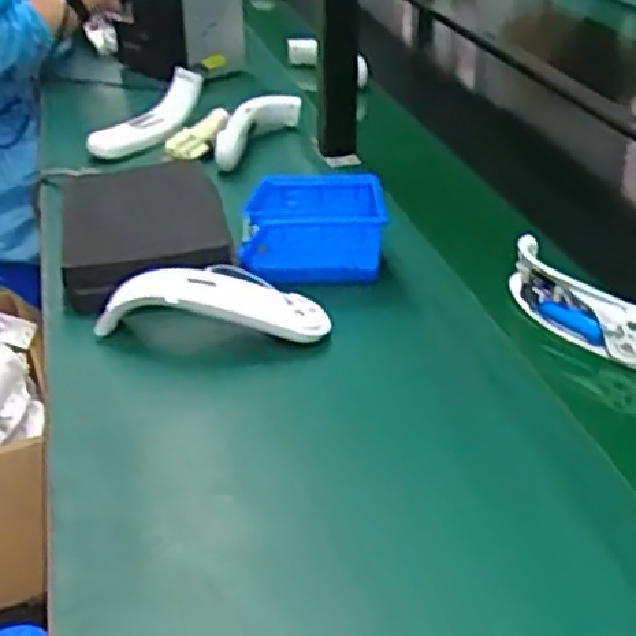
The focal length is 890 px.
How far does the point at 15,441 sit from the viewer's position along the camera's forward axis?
1199 mm

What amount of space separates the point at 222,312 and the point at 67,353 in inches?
5.45

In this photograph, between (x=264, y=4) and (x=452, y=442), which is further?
(x=264, y=4)

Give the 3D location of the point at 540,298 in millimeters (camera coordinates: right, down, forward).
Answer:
(203, -17, 799)

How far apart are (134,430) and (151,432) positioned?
12mm

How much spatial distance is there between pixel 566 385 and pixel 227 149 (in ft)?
1.677

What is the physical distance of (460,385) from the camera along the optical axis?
0.702 meters

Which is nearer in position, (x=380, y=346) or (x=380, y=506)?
(x=380, y=506)

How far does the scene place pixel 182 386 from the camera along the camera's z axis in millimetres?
719

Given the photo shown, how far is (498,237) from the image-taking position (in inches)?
34.10

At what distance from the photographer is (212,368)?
0.742m

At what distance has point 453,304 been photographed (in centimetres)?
78.7

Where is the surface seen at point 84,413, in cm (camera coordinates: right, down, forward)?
(-17.6, 7.2, 67.5)

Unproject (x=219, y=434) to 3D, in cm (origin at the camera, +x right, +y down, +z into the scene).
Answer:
(-7.4, 8.7, 66.9)

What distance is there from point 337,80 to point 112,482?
0.749 metres

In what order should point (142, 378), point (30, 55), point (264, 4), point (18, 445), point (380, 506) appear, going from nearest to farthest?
1. point (380, 506)
2. point (142, 378)
3. point (18, 445)
4. point (30, 55)
5. point (264, 4)

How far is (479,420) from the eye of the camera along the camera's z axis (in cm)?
66.5

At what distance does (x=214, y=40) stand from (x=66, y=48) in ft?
0.744

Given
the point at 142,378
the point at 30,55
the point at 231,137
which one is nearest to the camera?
the point at 142,378

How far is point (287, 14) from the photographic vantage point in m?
2.124

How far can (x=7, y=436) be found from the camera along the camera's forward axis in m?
1.229

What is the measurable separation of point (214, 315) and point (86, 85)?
0.833m

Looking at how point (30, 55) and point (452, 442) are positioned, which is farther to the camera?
point (30, 55)
